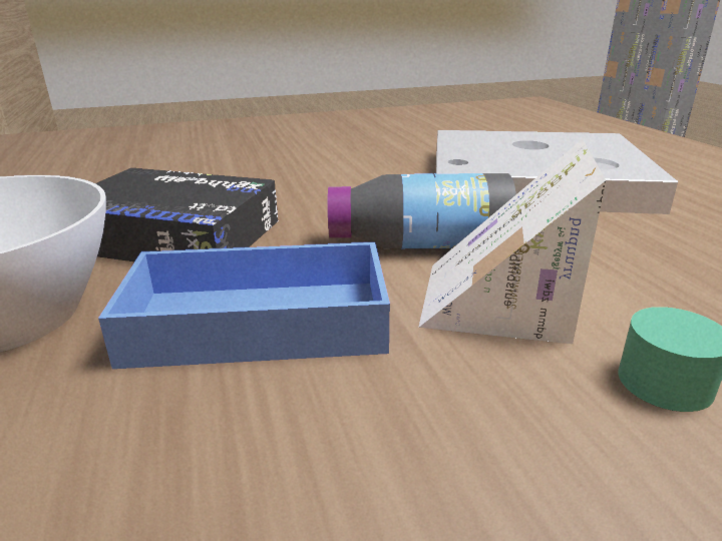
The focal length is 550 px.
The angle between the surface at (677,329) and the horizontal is 0 degrees.
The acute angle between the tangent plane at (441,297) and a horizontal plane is 48 degrees.
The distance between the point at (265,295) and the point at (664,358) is 18 centimetres.
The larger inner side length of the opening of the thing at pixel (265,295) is 11 centimetres.
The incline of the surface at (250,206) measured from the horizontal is 90 degrees.
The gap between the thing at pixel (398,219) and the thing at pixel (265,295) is 3 centimetres.
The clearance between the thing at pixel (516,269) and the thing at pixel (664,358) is 2 centimetres.
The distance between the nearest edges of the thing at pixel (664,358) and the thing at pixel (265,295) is 9 centimetres.
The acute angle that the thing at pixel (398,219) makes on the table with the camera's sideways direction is 0 degrees.
